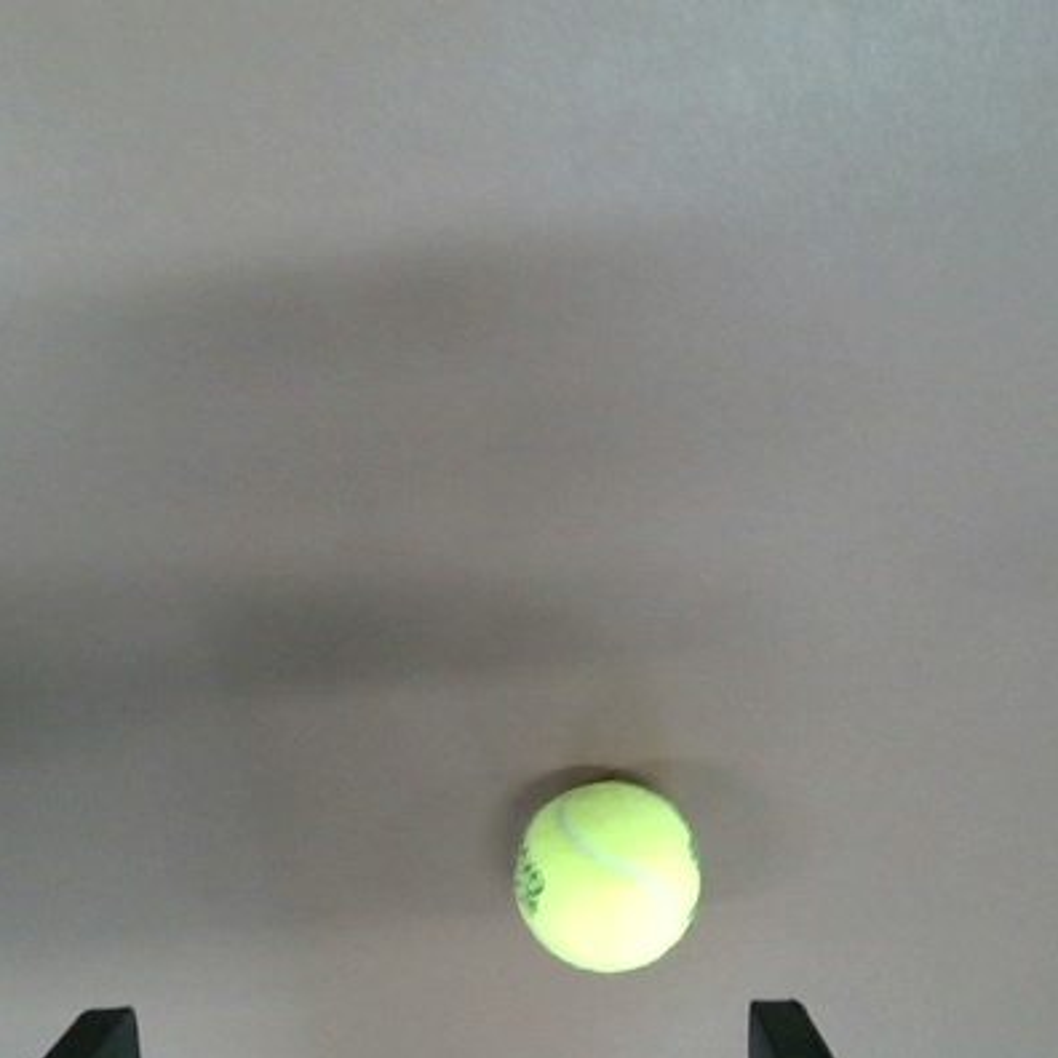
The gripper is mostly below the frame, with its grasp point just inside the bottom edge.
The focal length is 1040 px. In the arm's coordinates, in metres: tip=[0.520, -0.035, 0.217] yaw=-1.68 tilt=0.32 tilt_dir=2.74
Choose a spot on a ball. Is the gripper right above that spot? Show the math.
Ball: at (607, 872)
Spot straight below the gripper: (533, 564)
Error right in the image ~ 0.028 m
Error up in the image ~ -0.092 m
Image right, in the arm's axes = (cos(yaw), sin(yaw)) = (cos(-1.68), sin(-1.68)) = (-0.109, -0.994)
Image up, in the arm's axes = (-sin(yaw), cos(yaw)) = (0.994, -0.109)
Move = error right * image right + error up * image up = 0.028 * (-0.109, -0.994) + (-0.092) * (0.994, -0.109) = (-0.095, -0.018) m
Goal = tip + move = (0.520, -0.035) + (-0.095, -0.018) = (0.425, -0.053) m
Length of the move = sqrt((-0.095)**2 + (-0.018)**2) = 0.097 m
Lined up (within 0.02 m)? 0.097 >= 0.02, so no
